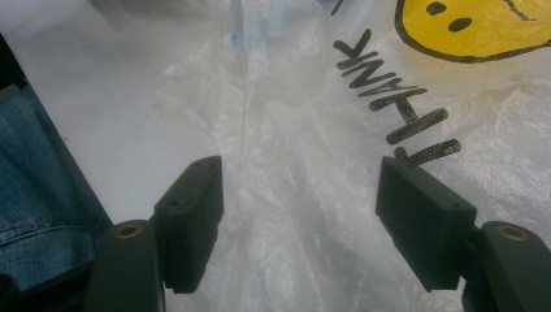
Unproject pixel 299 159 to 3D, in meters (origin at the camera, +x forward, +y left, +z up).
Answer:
(0.166, -0.014, -0.002)

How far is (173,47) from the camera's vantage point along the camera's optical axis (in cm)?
24.1

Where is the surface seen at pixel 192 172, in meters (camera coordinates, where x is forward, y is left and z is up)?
(0.091, 0.026, -0.005)

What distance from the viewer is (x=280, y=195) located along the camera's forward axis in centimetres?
15.8

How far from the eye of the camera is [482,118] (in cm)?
16.0

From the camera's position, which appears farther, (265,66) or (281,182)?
(265,66)

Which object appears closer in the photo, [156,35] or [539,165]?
[539,165]

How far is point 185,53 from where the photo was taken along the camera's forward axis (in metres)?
0.234

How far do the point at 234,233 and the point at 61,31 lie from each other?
0.923ft

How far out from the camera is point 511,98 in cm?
16.4

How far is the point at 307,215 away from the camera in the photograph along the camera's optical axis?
150 millimetres

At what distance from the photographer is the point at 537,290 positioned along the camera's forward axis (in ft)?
0.163

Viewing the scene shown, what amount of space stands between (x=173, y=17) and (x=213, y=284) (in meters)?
0.238

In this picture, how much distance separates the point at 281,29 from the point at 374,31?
0.238ft

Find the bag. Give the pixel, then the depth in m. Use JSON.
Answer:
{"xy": [312, 161], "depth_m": 0.164}

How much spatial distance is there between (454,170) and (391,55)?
0.303 feet

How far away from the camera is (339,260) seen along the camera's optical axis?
0.136 m

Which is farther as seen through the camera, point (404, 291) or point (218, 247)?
point (218, 247)
